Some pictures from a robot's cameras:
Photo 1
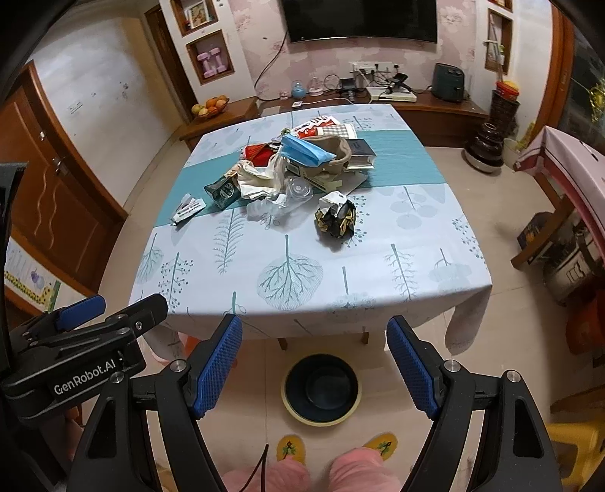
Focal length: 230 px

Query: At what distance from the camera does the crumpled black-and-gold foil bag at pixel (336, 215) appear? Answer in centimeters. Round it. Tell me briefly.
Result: I'd estimate 33 centimeters.
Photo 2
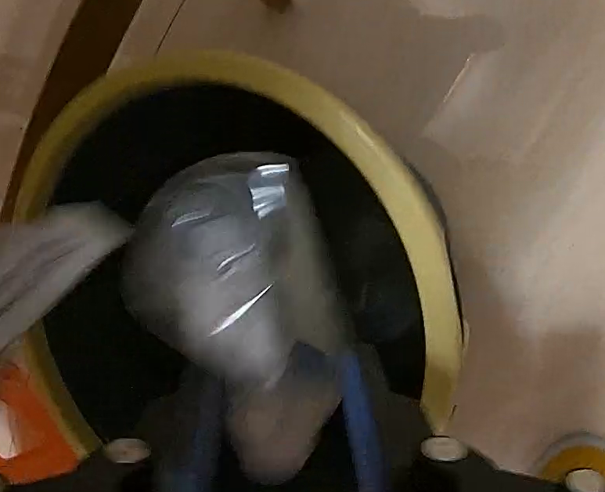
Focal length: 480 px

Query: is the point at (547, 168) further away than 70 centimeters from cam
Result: No.
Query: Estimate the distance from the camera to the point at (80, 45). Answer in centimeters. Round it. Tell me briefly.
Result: I'd estimate 33 centimeters.
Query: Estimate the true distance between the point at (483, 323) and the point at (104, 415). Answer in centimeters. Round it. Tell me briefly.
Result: Estimated: 32 centimeters.
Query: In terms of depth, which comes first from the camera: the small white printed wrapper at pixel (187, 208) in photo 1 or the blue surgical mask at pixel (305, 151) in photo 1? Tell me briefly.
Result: Should be the blue surgical mask.
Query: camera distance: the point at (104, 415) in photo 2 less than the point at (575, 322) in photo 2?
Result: Yes.
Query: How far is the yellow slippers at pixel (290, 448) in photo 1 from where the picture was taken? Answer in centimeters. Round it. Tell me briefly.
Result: Close to 64 centimeters.
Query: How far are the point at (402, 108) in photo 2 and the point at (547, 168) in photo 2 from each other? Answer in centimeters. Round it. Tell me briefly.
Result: Approximately 14 centimeters.
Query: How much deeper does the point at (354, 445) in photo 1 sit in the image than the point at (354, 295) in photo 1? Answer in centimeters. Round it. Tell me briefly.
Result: Roughly 32 centimeters.
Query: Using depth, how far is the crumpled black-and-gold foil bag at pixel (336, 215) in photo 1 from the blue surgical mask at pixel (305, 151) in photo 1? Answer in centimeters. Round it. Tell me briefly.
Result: I'd say 12 centimeters.
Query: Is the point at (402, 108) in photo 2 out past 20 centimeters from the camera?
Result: Yes.
